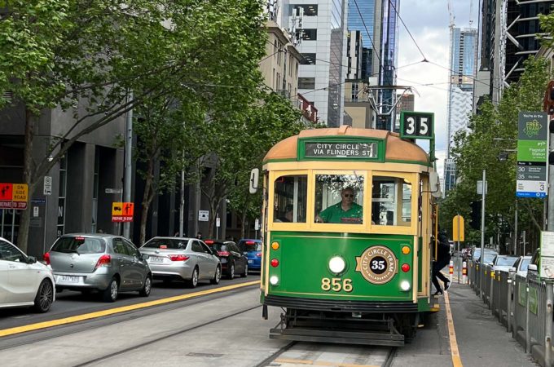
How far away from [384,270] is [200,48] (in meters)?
14.0

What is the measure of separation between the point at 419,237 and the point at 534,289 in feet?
5.78

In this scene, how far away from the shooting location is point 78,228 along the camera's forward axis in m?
35.4

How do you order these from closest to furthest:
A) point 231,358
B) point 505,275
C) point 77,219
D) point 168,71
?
point 231,358, point 505,275, point 168,71, point 77,219

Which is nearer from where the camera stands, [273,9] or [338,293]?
[338,293]

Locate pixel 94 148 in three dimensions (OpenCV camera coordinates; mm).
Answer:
(-8147, -1586, 36344)

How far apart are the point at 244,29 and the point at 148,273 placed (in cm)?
925

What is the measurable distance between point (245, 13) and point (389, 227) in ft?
55.6

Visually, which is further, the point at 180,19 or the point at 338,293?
the point at 180,19

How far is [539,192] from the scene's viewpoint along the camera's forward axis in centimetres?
1623

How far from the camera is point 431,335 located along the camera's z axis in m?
14.6

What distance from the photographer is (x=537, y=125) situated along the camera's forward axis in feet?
50.4

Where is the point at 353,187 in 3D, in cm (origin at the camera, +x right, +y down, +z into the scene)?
(111, 6, 1175)

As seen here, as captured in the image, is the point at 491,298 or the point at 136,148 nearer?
the point at 491,298

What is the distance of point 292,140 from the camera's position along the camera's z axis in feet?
40.5

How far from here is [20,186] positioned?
22.9 meters

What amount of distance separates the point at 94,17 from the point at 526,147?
486 inches

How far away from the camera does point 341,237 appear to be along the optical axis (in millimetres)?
11570

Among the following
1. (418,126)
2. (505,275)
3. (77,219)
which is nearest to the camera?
(418,126)

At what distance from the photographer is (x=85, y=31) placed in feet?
72.5

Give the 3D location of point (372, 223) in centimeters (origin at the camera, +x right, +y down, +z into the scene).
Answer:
(137, 58, 1160)

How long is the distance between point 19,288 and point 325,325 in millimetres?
5889

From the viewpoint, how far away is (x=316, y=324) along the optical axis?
42.5 ft
